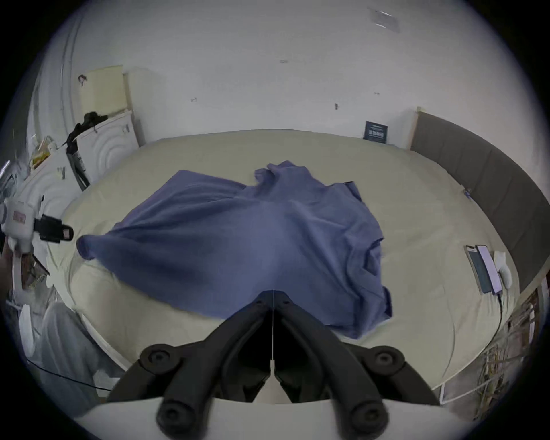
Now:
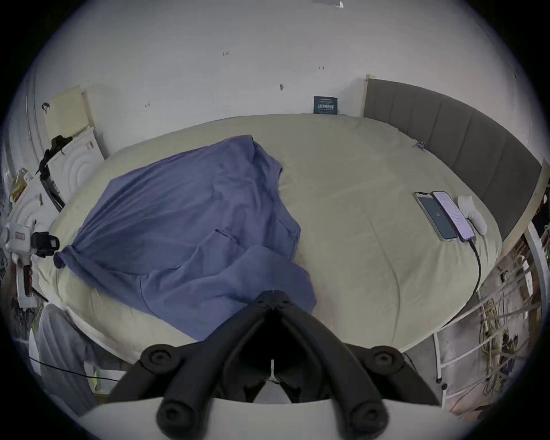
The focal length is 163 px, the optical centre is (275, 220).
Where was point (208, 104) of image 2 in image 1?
[258, 111]
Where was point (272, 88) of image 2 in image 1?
[326, 105]
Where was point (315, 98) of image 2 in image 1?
[367, 123]
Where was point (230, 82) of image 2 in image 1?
[285, 92]
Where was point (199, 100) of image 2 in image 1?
[249, 105]
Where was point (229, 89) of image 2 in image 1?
[282, 99]
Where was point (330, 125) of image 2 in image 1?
[384, 157]
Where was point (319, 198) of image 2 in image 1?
[403, 248]
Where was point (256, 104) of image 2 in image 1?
[308, 120]
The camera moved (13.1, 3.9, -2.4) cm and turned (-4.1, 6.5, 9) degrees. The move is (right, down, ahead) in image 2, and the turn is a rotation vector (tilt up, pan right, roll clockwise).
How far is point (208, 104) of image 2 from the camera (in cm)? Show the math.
In image 1: (258, 111)
Lens distortion: too large to triangulate
Estimated depth ≈ 85.2 cm
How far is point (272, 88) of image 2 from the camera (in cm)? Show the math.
In image 1: (326, 105)
Lens distortion: too large to triangulate
Estimated depth ≈ 82.4 cm
